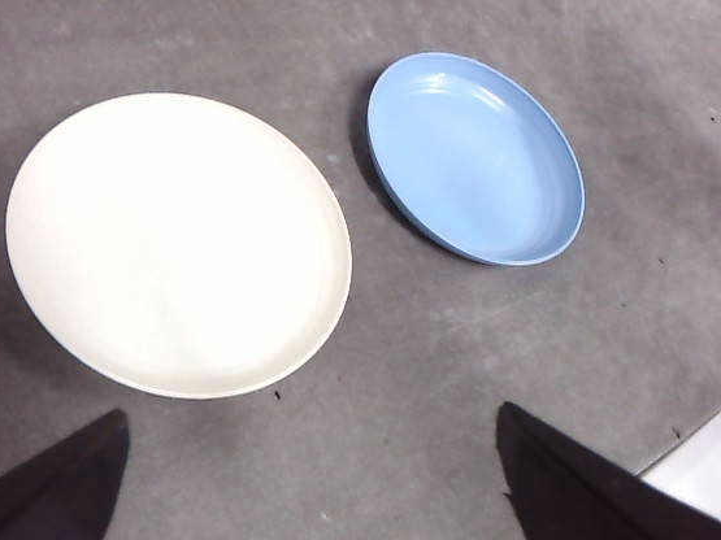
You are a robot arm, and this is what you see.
The horizontal and vertical correction to target the pale strip at [669, 469] is 263 millimeters to the right and 215 millimeters down.
The horizontal offset in the image from the tool tip to the white plate at [177, 242] is 88 millimeters to the left.
In the pointing direction, the distance still to close between the jaws and the white plate at [177, 242] is 252 millimeters.
The blue plate at [476, 157] sits 427 millimeters from the gripper's fingertips.
